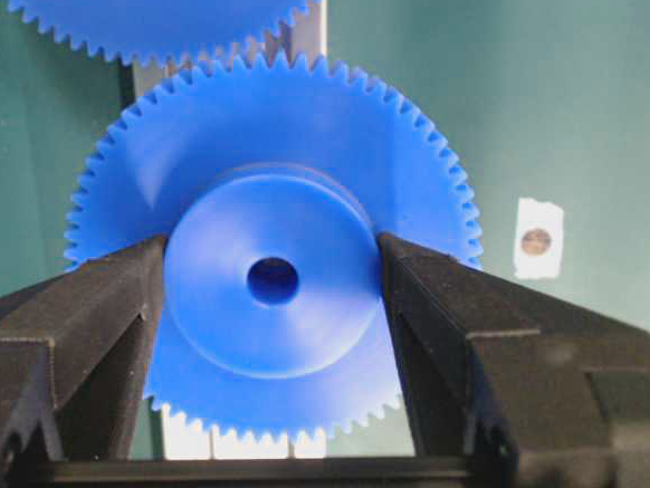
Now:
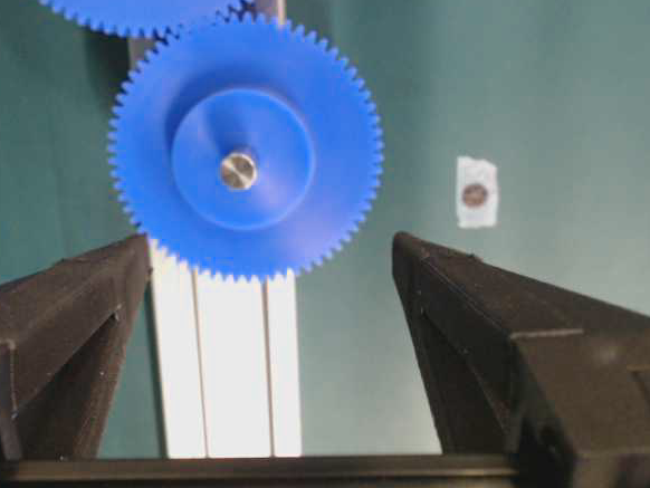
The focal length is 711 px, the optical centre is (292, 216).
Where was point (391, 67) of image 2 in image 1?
[447, 93]
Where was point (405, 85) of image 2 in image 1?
[463, 114]
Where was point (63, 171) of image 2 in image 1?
[48, 206]
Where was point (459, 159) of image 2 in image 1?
[521, 200]
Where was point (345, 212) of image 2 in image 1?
hidden
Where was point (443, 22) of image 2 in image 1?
[513, 41]
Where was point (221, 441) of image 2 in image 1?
out of view
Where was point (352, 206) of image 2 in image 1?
hidden
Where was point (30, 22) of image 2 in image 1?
[8, 29]
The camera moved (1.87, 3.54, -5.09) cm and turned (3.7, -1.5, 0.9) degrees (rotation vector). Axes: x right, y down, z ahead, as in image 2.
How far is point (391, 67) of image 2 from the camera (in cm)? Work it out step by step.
Match in image 1: (447, 93)
Lens distortion: small
Without the rotation = (447, 93) rotated by (-3.7, 1.5, -0.9) degrees = (464, 137)
Disparity in x = 464 - 391 = 73 px
Pixels from centre = 464 - 292 = 172 px
Depth = (focal length × move right - pixels from centre × move ahead) / disparity = (711 × 1.87 - 172 × (-5.09)) / 73 = (1329.57 - (-875.48)) / 73 = 2205.05 / 73 = 30.2 cm
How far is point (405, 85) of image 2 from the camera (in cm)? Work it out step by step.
Match in image 1: (463, 114)
Lens distortion: small
Without the rotation = (463, 114) rotated by (-3.7, 1.5, -0.9) degrees = (480, 157)
Disparity in x = 480 - 405 = 75 px
Pixels from centre = 480 - 292 = 188 px
Depth = (focal length × move right - pixels from centre × move ahead) / disparity = (711 × 1.87 - 188 × (-5.09)) / 75 = (1329.57 - (-956.92)) / 75 = 2286.49 / 75 = 30.5 cm
